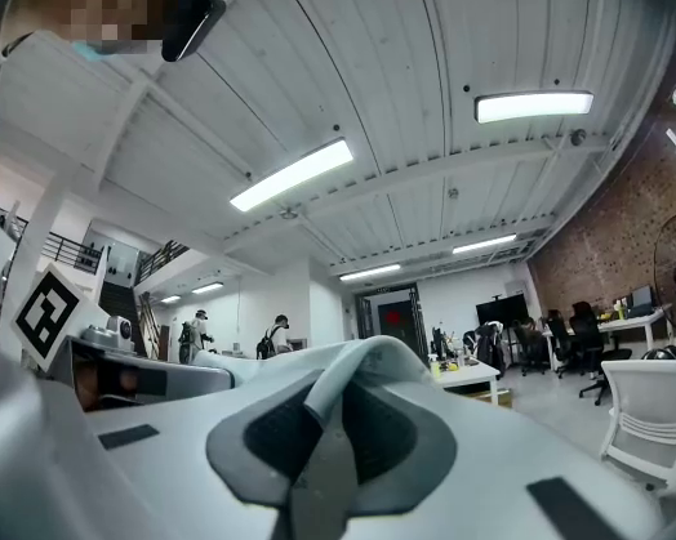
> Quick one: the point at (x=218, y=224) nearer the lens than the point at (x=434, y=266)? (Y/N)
Y
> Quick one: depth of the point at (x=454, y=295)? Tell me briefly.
Roughly 4.56 metres.
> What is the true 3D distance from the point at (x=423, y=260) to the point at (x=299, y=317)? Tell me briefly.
Around 3.10 metres.
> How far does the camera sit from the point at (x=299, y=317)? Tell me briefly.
I'd say 3.55 metres.
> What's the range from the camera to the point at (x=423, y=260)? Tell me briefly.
It's 4.43 metres away.
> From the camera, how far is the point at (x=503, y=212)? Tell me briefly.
2.83 metres from the camera.
